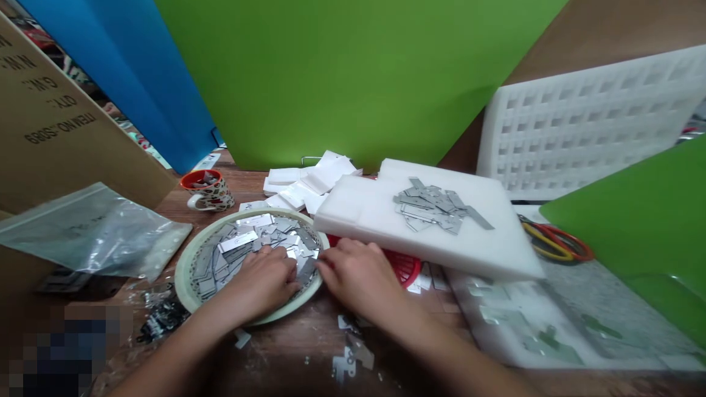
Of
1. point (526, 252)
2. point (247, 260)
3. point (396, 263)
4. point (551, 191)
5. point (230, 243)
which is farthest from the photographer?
point (551, 191)

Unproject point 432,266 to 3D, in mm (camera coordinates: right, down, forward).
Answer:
(157, 185, 425)

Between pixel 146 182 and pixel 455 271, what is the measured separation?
0.723 meters

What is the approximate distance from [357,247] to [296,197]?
251mm

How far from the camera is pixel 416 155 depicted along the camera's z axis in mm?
598

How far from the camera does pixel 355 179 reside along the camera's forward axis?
40.1 centimetres

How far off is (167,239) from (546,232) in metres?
0.750

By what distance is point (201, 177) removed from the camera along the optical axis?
38.4cm

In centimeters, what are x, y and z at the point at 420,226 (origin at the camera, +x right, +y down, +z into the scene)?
(10.5, 5.9, 32.8)

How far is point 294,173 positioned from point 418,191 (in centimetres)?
31.3

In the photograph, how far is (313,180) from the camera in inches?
18.89

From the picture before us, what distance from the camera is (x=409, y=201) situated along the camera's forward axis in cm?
36.6

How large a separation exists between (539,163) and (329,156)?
47.7 cm

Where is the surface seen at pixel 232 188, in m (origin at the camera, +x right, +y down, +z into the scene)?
(-0.345, -0.039, 0.501)

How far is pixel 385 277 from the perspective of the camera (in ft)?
0.761

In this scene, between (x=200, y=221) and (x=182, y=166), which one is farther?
(x=182, y=166)

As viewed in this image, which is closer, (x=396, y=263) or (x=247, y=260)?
(x=247, y=260)

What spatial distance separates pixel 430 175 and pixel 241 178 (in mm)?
513

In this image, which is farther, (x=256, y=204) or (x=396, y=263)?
(x=256, y=204)

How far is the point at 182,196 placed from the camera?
471 millimetres

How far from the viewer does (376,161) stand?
56.7cm

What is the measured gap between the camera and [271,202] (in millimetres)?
444

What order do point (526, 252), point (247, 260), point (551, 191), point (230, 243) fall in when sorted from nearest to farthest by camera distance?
point (247, 260) → point (230, 243) → point (526, 252) → point (551, 191)
